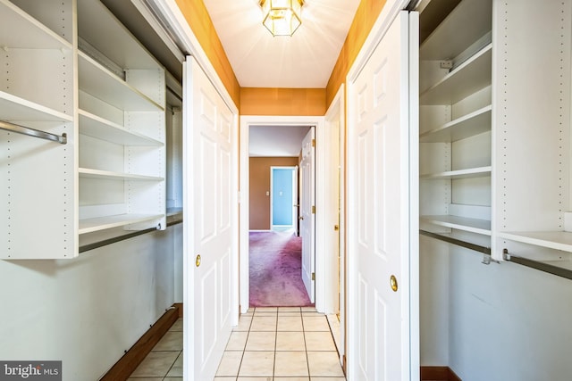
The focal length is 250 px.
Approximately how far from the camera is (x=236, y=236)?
2.41m

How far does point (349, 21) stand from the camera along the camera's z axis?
5.09 feet

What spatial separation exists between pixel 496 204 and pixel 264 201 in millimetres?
7052

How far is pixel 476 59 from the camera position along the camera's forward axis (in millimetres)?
1006

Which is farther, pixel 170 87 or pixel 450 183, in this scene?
pixel 170 87

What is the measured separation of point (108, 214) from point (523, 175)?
202 cm

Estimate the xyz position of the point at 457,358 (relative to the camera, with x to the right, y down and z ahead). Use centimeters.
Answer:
(109, 107, 158)

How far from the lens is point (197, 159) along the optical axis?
140 cm

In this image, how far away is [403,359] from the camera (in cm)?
93

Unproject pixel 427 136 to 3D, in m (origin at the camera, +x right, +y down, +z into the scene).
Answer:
(0.79, -0.30, 1.39)

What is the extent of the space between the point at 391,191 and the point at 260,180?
684 centimetres

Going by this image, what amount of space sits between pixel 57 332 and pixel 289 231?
663 cm

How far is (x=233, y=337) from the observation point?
7.15ft

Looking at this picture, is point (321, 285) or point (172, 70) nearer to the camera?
point (172, 70)

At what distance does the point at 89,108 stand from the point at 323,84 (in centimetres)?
190

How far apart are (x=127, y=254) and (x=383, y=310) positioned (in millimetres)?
1698

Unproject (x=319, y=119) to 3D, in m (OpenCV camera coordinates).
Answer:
(0.34, -0.73, 2.55)

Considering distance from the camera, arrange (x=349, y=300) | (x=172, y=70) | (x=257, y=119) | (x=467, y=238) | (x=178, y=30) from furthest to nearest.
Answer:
(x=257, y=119), (x=172, y=70), (x=349, y=300), (x=467, y=238), (x=178, y=30)

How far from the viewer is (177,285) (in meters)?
2.48

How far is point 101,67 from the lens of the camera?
44.0 inches

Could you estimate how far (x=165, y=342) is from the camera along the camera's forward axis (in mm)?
2119

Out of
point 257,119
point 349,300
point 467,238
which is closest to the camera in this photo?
point 467,238

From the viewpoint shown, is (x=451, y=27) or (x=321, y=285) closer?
(x=451, y=27)
